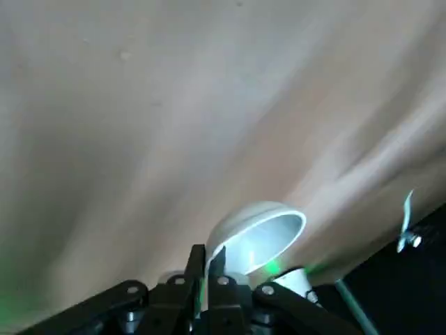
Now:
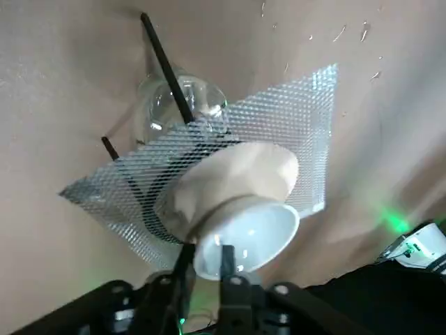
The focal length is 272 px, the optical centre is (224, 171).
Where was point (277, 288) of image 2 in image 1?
on the gripper
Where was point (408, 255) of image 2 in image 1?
hidden
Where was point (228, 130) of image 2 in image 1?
out of view
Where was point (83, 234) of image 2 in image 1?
out of view
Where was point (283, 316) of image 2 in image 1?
on the gripper
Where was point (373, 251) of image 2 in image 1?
hidden
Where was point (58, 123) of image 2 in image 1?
out of view
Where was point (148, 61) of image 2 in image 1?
out of view
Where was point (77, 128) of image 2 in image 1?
out of view
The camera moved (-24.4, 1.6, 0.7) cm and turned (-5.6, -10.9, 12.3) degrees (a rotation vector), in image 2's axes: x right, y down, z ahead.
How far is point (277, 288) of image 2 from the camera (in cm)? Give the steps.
Match in image 1: it moves with the camera, so can't triangulate
Estimated depth ≈ 10.4 cm
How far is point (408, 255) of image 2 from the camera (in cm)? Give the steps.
Match in image 1: hidden, so can't triangulate
Estimated depth ≈ 101.3 cm
